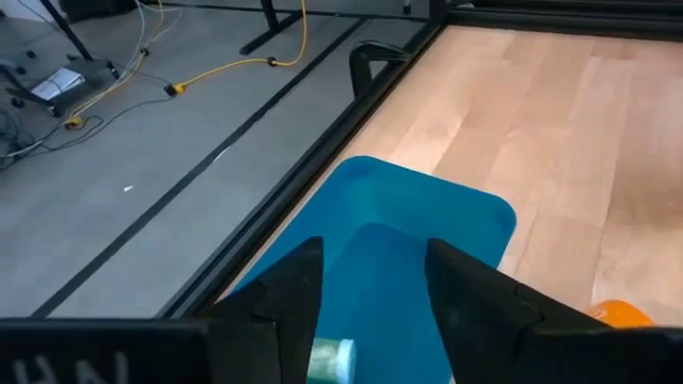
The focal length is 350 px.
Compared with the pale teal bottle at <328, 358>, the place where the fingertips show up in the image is higher.
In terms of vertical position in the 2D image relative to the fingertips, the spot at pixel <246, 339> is further down.
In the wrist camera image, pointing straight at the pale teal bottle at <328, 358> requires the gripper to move down.
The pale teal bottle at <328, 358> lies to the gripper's left.
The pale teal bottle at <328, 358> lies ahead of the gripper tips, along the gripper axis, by 7cm.
